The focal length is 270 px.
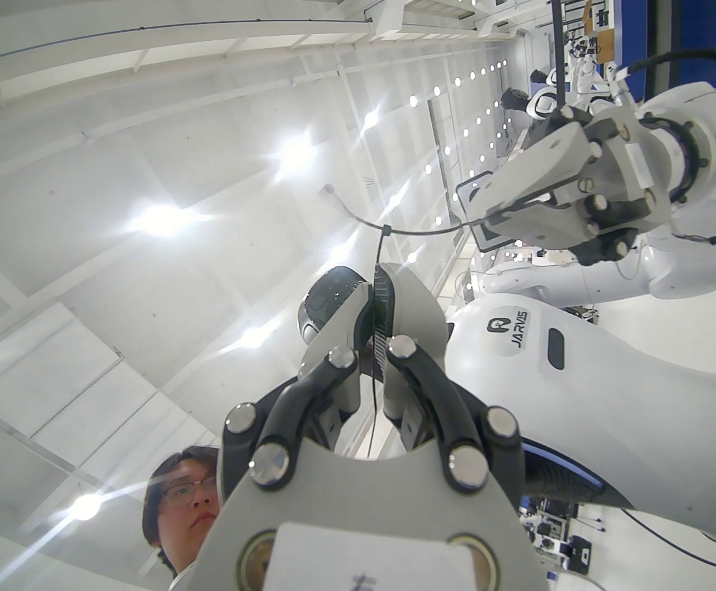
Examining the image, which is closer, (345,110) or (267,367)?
(267,367)

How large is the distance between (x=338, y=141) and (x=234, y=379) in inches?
163.35

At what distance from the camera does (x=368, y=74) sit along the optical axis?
4.890m

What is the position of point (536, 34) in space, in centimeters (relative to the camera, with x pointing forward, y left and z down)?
(650.7, -461.6, -652.7)

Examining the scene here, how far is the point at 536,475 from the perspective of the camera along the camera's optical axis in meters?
0.318

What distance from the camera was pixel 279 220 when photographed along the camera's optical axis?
4027mm

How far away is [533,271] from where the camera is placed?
52.8 centimetres

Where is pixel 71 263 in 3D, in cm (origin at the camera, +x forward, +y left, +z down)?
(287.6, 338.6, -22.9)

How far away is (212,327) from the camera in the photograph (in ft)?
12.195

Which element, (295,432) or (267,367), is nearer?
(295,432)

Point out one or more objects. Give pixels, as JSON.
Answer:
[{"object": "zip tie", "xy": [426, 233]}]

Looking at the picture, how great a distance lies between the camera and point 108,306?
3.077 m

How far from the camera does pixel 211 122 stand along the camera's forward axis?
3538 mm

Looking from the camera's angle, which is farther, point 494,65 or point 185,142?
point 494,65

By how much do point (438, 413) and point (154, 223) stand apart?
4.215m

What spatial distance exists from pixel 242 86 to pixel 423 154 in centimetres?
396.2

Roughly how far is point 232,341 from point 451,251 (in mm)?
5147

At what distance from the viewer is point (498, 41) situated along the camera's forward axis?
714.3 centimetres
